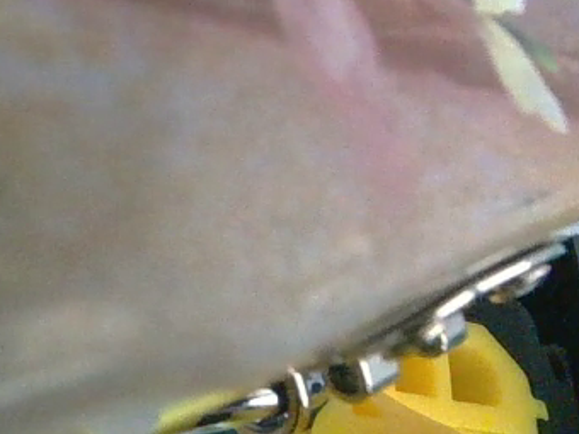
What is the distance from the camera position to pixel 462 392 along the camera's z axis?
5.03 inches

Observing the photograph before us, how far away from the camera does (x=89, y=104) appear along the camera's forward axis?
0.133 feet

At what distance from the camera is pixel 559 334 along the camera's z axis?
0.15m

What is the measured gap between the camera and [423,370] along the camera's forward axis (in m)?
0.12

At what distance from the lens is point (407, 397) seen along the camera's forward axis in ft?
0.39

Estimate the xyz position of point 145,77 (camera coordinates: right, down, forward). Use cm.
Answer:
(-1.0, -0.9, 4.4)

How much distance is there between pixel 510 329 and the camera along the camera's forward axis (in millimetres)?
137

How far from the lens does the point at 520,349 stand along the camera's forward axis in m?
0.14

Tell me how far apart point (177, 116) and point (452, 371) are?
98 millimetres

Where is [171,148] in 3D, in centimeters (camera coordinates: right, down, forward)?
(-0.8, -0.5, 4.4)

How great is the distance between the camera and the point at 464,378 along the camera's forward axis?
0.421ft

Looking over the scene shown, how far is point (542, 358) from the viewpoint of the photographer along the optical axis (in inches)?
5.52

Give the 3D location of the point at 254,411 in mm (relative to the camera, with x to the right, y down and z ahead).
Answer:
(-4, 23, 80)
